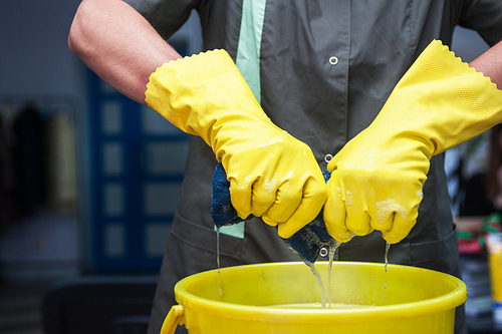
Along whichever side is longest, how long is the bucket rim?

~274 millimetres

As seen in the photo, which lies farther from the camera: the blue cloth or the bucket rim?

the blue cloth

